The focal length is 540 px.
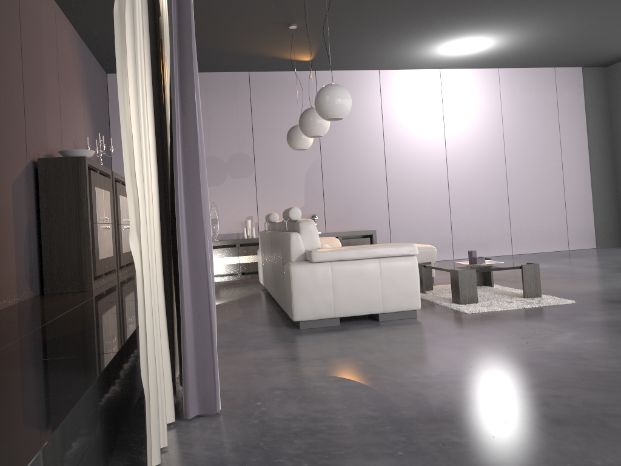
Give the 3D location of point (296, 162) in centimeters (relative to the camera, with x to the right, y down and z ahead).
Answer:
(-20, -66, 799)

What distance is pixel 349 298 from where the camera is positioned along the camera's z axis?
3.73m

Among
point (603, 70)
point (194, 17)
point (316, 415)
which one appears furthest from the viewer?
point (603, 70)

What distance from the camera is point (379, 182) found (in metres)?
8.21

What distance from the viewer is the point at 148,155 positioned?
1837mm

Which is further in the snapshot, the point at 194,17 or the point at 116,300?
the point at 194,17

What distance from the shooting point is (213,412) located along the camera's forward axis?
2.08 m

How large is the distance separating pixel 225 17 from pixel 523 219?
5.62 metres

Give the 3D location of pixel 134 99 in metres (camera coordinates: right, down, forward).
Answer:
(-0.56, -0.34, 1.72)

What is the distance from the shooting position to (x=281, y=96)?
26.2 feet

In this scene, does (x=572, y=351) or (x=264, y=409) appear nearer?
(x=264, y=409)

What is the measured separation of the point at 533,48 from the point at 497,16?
168cm

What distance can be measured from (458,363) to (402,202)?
18.9 ft

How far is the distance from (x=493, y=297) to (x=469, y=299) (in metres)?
0.40

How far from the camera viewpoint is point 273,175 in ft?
26.0

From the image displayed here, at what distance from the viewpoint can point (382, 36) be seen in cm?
674

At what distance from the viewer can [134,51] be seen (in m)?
1.73

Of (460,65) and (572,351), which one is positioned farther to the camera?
(460,65)

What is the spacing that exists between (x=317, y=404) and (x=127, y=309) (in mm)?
1450

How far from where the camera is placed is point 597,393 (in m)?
2.08

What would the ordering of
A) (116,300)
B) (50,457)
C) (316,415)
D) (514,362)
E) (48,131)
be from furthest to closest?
(48,131)
(116,300)
(514,362)
(316,415)
(50,457)

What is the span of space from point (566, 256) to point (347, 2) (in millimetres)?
4866

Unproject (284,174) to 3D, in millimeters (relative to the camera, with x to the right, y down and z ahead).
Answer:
(-391, -474, 7956)
